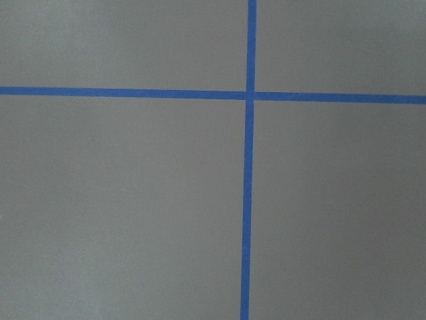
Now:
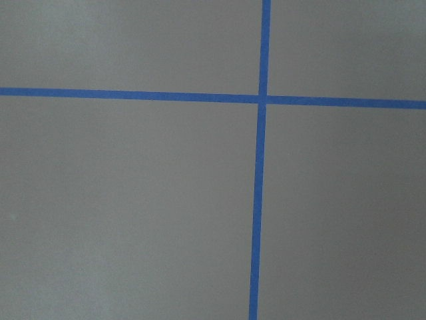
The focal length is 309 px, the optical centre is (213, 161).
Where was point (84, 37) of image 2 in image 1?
[68, 34]
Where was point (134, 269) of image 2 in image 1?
[123, 268]
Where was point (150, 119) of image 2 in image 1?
[137, 117]
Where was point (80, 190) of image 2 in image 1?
[67, 189]
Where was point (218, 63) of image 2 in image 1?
[205, 59]
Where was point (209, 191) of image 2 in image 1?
[198, 189]
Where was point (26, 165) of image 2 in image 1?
[12, 165]
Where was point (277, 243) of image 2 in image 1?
[267, 240]
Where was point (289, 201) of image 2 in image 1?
[279, 197]
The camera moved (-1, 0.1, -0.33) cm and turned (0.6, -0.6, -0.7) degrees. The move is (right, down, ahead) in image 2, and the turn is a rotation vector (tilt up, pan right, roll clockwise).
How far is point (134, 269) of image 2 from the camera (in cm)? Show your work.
In image 1: (123, 268)
Lens distortion: small
Without the rotation = (123, 268) rotated by (-0.6, 0.6, 0.7) degrees = (125, 270)
Parallax in x = 125 − 134 = -9 px, too small to triangulate
Estimated depth ≈ 39.3 cm
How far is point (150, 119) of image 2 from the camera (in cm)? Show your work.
In image 1: (137, 117)
Lens distortion: small
Without the rotation = (137, 117) rotated by (-0.6, 0.6, 0.7) degrees = (141, 120)
Parallax in x = 141 − 150 = -9 px, too small to triangulate
Estimated depth ≈ 38.9 cm
